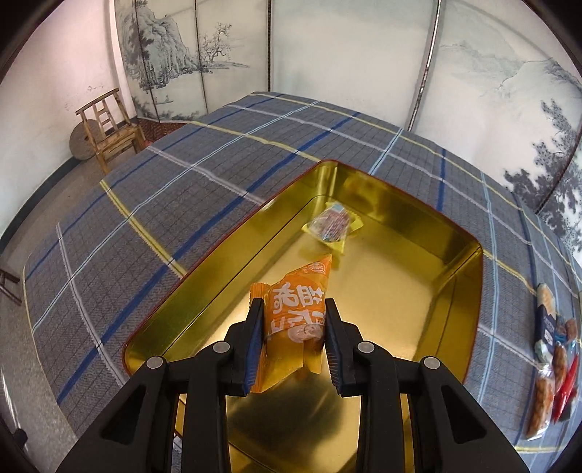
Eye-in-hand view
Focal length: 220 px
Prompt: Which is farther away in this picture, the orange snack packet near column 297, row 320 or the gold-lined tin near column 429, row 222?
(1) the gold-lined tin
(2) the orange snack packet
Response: (1)

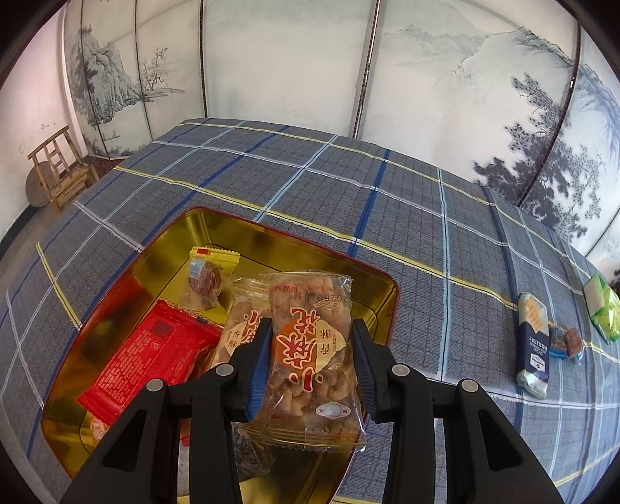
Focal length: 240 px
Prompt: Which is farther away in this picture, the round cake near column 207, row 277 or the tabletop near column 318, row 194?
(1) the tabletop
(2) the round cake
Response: (1)

